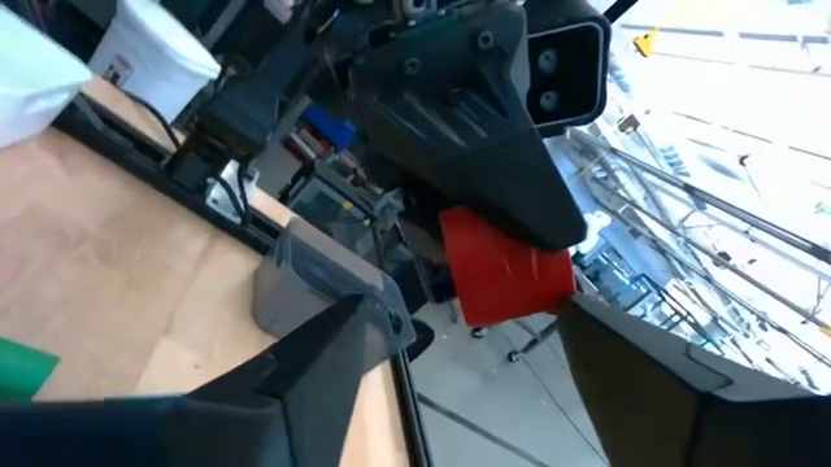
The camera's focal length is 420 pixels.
To crop this photo so the green block at column 27, row 363 is cut out but the red block at column 512, row 278 stays in, which side should be trimmed: right or left?
A. left
B. right
A.
The green block at column 27, row 363 would end up on which side, right or left, if the picture were turned through 180°?
A. left
B. right
B.
After exchanging the positions of the red block at column 512, row 278 and the green block at column 27, row 363, would the camera see the green block at column 27, row 363 as the nearer of the two?
A. yes
B. no
A.
If this photo were converted to a disparity image with closer points shown lighter, which would be darker, the green block at column 27, row 363 or the red block at column 512, row 278?
A. the green block
B. the red block
A.
